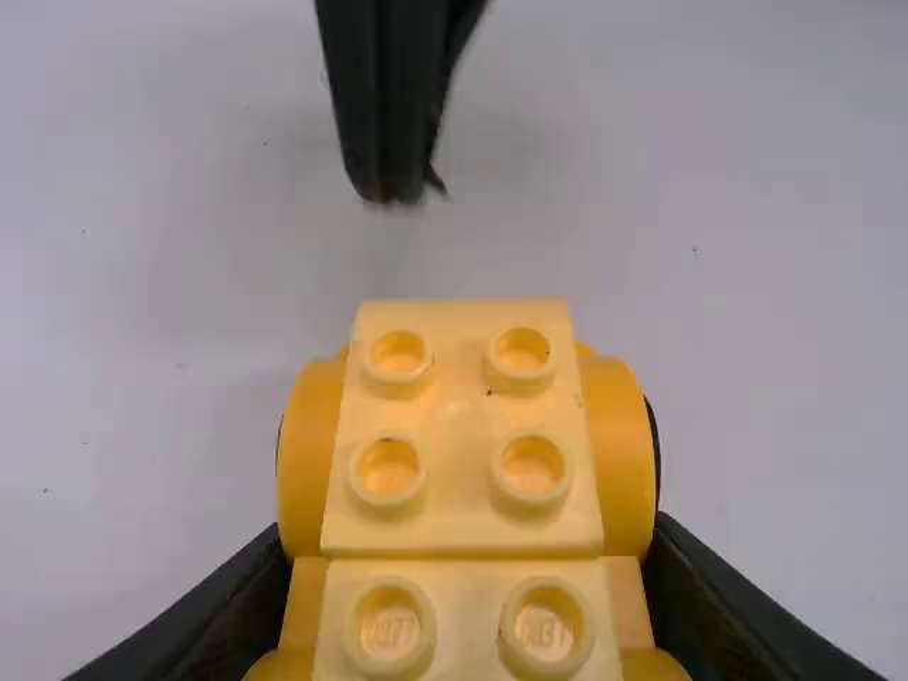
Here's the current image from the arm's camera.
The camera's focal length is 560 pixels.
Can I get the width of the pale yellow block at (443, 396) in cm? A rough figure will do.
3 centimetres

